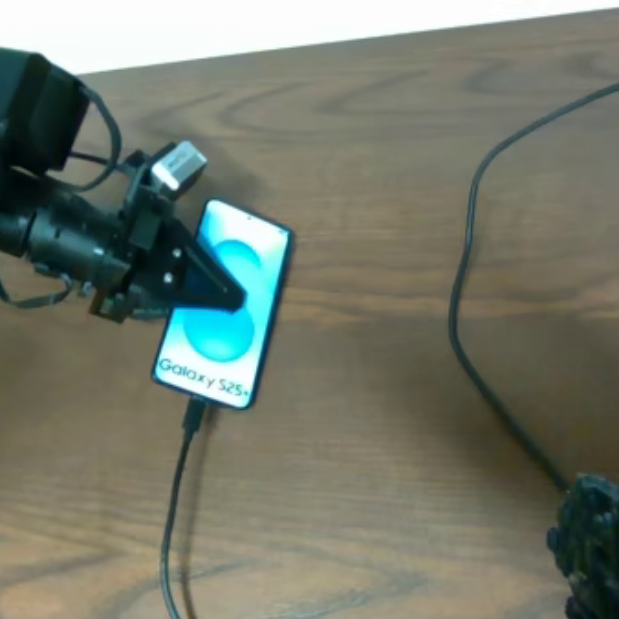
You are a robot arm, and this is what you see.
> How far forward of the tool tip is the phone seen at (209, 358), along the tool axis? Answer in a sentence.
Along the tool axis, the phone seen at (209, 358) sits beyond the tool tip by 30.5cm.
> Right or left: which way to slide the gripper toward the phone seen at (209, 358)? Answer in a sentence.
Compared with the jaws, the phone seen at (209, 358) is off to the left.
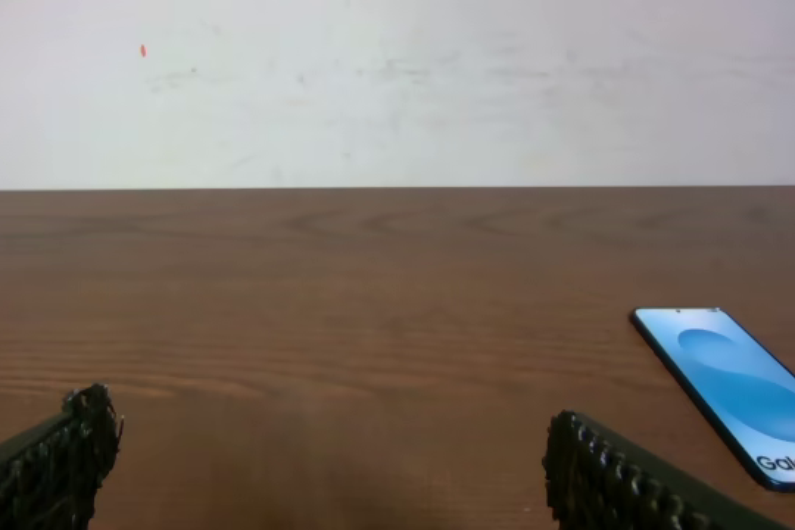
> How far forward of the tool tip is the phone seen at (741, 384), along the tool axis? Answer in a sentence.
Along the tool axis, the phone seen at (741, 384) sits beyond the tool tip by 17.8cm.
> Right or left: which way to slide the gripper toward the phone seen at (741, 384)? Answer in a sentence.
Compared with the jaws, the phone seen at (741, 384) is off to the right.
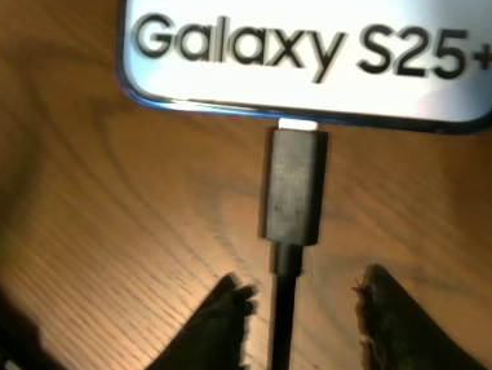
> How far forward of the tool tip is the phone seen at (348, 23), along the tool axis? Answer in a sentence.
Along the tool axis, the phone seen at (348, 23) sits beyond the tool tip by 0.5cm.
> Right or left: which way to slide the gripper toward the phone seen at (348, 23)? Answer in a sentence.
Compared with the jaws, the phone seen at (348, 23) is off to the right.
